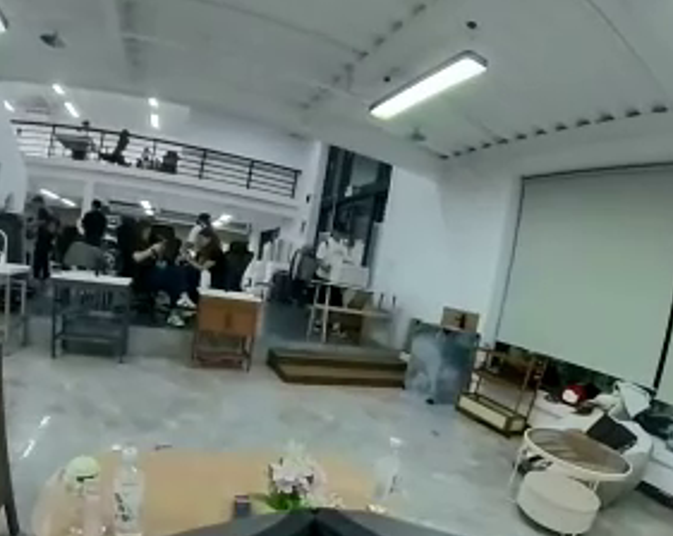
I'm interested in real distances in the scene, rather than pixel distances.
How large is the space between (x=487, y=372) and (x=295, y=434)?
2231 millimetres

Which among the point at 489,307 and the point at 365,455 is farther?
the point at 489,307

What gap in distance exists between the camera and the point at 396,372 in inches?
160.35

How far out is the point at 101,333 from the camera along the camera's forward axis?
306.5 cm

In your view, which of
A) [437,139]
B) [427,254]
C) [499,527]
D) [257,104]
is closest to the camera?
[499,527]

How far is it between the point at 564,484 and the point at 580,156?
9.498 feet

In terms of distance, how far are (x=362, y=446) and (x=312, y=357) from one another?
5.538 ft

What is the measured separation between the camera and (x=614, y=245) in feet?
9.422

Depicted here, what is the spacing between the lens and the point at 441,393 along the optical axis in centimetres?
351.6

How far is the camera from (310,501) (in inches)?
27.18

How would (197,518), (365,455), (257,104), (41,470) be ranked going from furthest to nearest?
(257,104)
(365,455)
(41,470)
(197,518)

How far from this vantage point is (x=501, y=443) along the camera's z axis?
2646 mm

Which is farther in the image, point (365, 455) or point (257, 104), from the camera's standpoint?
point (257, 104)

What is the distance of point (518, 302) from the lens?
365.9cm

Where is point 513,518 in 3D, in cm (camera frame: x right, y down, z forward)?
(100.2, 131.6, 157.7)

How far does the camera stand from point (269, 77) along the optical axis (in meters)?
3.373

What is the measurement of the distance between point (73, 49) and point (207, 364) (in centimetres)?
328.0

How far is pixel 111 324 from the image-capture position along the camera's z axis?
3.226 meters

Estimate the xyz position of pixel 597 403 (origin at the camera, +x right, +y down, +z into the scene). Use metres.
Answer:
(2.137, 1.005, 2.464)

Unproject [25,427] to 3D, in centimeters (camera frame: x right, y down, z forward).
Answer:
(-178.1, 84.0, 150.7)

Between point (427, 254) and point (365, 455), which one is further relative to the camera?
point (427, 254)

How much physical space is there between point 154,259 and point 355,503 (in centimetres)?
356.4

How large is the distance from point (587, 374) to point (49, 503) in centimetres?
383.3
